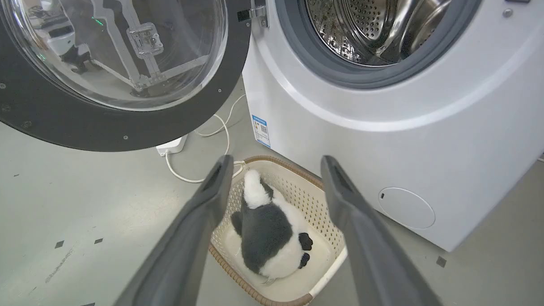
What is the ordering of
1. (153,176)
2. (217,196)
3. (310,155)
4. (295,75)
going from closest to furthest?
(217,196), (295,75), (310,155), (153,176)

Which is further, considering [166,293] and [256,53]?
[256,53]

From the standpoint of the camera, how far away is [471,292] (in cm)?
39.9

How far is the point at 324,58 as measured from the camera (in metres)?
0.460

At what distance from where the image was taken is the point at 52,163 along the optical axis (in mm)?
884

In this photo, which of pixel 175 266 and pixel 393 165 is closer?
pixel 175 266

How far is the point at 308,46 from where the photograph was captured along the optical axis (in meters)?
0.468

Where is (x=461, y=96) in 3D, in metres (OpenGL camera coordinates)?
(0.269, 0.081, -0.309)

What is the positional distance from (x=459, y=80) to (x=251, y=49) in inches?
17.20

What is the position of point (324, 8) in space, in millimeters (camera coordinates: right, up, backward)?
(113, 313, -490)

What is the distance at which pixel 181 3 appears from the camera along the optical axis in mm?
408

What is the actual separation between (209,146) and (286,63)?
46.8 cm

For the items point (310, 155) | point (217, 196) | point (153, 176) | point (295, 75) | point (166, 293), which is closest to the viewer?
point (166, 293)

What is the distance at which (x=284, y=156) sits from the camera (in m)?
0.699

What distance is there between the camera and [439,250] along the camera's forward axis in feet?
1.534

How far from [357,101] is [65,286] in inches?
31.40

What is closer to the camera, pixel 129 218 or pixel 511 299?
pixel 511 299

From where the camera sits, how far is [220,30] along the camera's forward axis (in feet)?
1.528

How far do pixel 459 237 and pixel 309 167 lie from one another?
14.37 inches

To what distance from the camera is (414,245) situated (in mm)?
482

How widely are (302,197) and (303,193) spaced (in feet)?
0.035

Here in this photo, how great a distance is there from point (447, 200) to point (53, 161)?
52.65 inches

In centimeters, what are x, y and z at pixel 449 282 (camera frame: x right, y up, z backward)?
(36.5, -26.5, -41.9)
